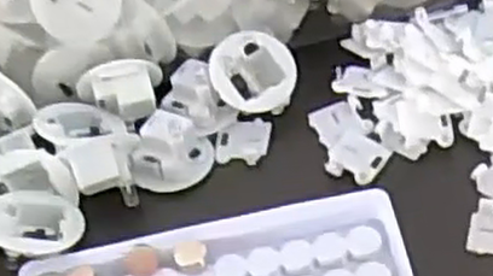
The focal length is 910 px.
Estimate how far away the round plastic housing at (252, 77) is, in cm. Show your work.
Edge pixels: (208, 72), (297, 72)
Real size ≈ 3.5 cm
Size in the image = 297 - 208 = 89 px
Distance from the camera = focal length · real size / size in the image = 910 · 3.5 / 89 = 35.8 cm
